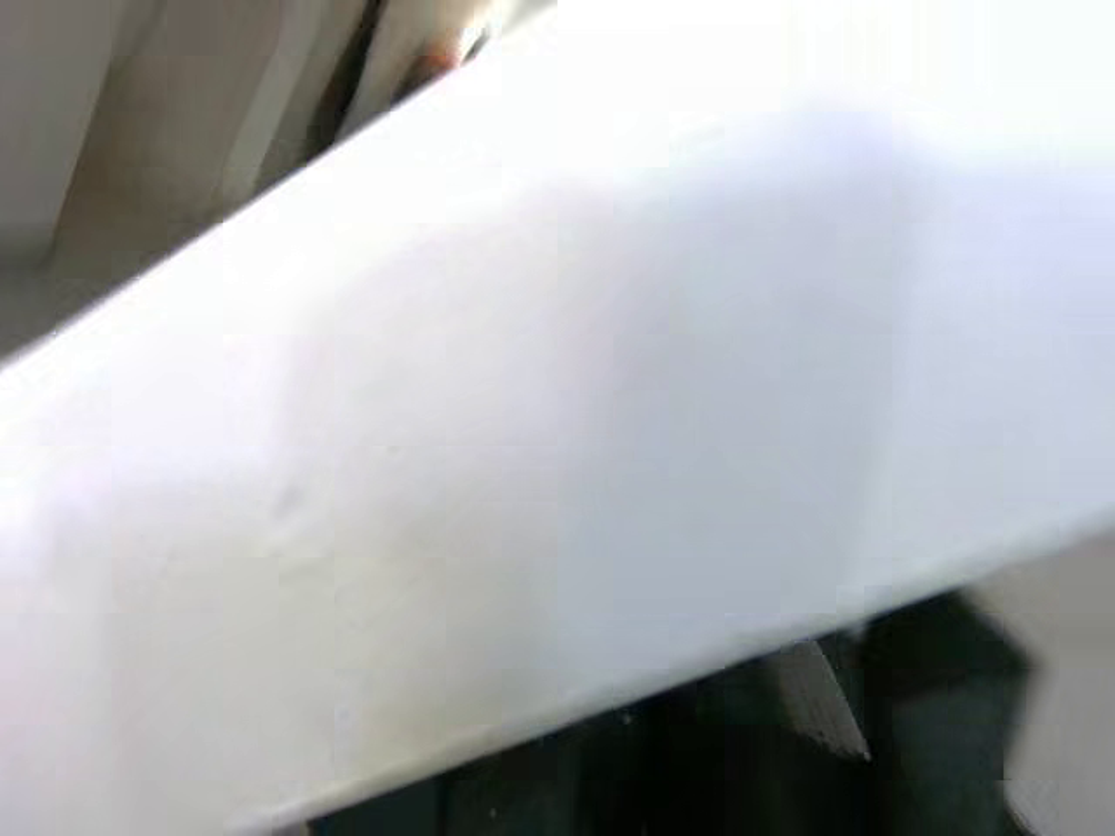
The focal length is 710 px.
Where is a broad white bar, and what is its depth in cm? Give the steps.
Location: (521, 436)
Edges: (437, 83), (656, 693)
Apparent size = √((656 - 437)² + (693 - 83)²) = 648 px
Real size ≈ 6.1 cm
Distance from the camera = focal length × real size / apparent size = 710 × 6.1 / 648 = 6.7 cm
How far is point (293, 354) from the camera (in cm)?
6.6
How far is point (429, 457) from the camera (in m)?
0.066
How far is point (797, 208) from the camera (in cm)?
5.6
